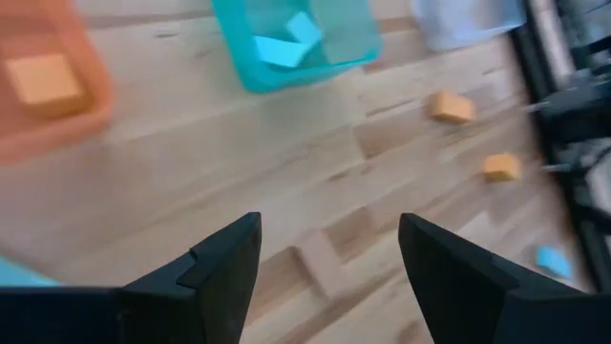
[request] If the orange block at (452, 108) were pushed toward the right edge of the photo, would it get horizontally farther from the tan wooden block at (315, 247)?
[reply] yes
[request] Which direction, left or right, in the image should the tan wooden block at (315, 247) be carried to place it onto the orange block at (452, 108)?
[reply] right
